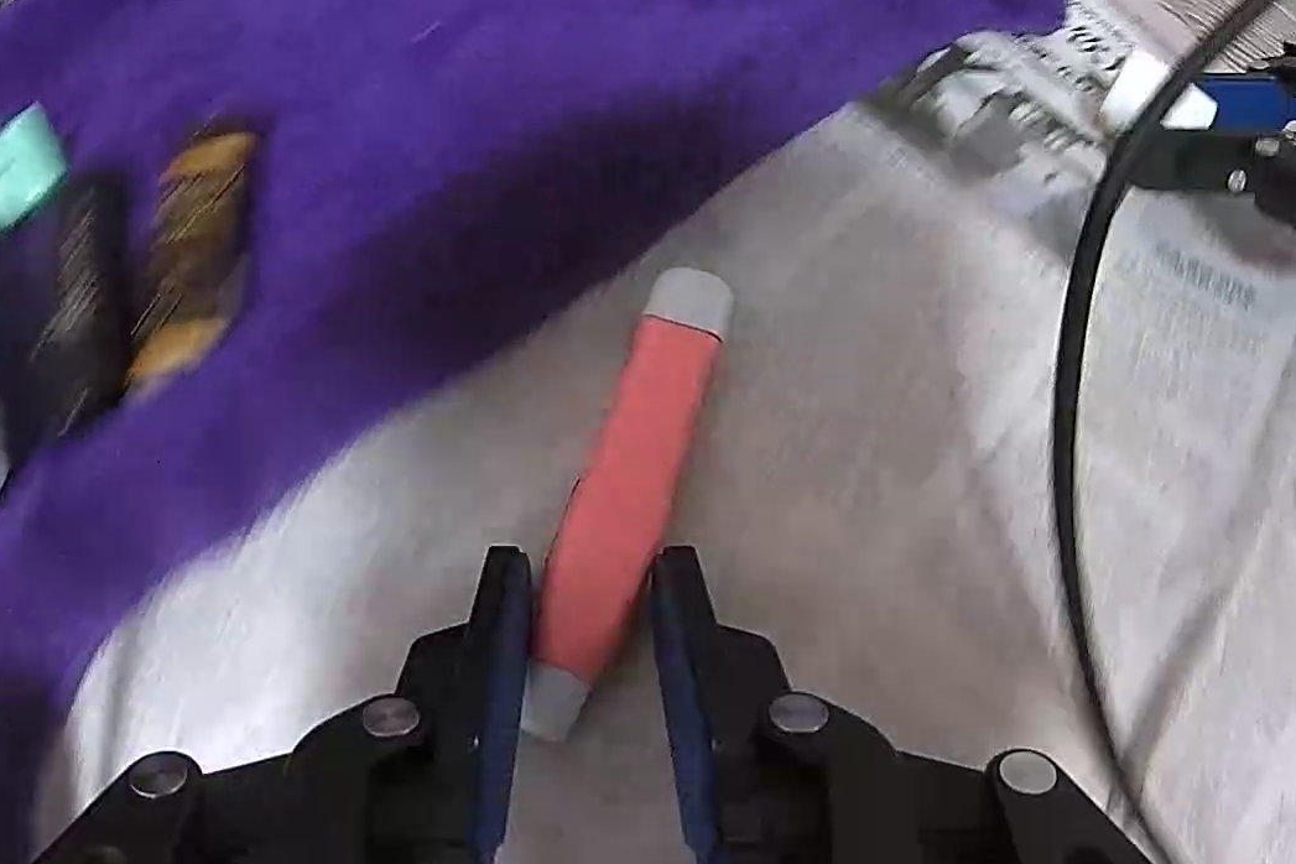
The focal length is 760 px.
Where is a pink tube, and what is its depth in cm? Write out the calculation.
Location: (633, 472)
Endpoints: (574, 488), (668, 523)
Span in pixels = √((668 − 574)² + (523 − 488)²) = 100 px
Physical span ≈ 1.7 cm
Depth = focal length × physical span ÷ span in pixels = 760 × 1.7 ÷ 100 = 12.9 cm
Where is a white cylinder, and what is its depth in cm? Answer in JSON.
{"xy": [1136, 90], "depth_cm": 16.1}
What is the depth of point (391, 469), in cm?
13.9
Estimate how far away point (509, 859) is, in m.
0.105
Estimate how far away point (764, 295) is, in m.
0.155
